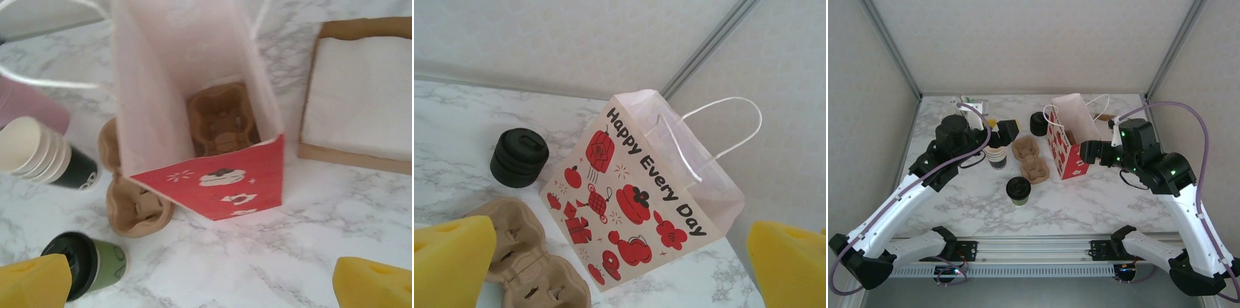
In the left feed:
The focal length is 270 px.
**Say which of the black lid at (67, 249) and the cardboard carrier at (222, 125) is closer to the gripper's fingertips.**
black lid

